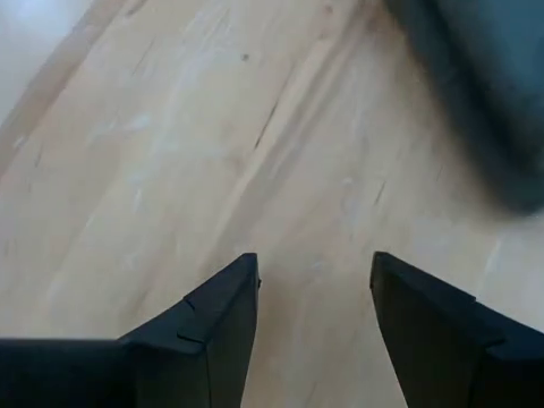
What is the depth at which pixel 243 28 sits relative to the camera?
15.8cm

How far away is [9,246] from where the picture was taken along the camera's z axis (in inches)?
5.46

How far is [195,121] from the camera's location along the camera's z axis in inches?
5.81

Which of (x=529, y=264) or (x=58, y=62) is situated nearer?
(x=529, y=264)

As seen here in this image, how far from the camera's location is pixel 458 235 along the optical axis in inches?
5.02

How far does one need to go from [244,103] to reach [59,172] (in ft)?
0.260

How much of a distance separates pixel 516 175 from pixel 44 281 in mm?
177

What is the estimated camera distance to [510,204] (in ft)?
0.423

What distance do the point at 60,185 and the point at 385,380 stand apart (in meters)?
0.139

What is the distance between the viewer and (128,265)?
133 mm

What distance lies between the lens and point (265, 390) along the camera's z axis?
118 mm

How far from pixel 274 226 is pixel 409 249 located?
0.048m

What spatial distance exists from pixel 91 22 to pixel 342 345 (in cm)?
17.3

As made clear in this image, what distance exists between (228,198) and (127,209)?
0.128 ft

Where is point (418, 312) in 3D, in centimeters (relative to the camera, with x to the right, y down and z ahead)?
(3.0, 2.2, 7.5)

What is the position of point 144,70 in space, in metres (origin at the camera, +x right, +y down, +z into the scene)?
(-0.054, -0.057, 0.156)

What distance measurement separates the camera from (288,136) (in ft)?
0.468

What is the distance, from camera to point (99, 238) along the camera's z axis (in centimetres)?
13.7

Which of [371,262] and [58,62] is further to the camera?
[58,62]

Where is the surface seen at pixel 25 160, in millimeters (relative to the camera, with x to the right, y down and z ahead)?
(-101, -18, 149)

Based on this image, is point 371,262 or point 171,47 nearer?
point 371,262
